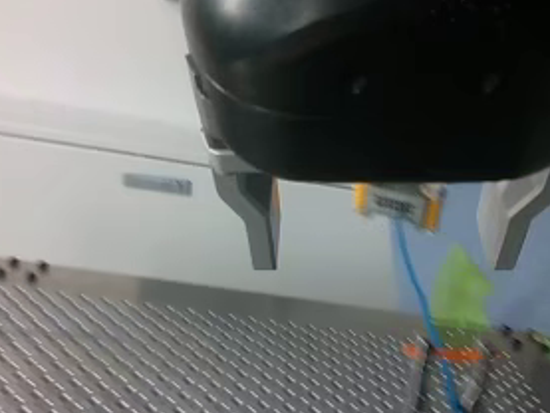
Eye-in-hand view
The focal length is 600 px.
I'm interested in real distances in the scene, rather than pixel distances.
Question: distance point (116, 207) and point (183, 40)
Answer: 15.7 inches

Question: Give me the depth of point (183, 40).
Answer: 50.9 inches

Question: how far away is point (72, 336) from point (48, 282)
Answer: 4.4 inches

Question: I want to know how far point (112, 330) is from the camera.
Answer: 21.4 inches

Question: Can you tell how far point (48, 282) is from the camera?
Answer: 24.3 inches

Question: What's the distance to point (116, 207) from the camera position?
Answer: 43.9 inches

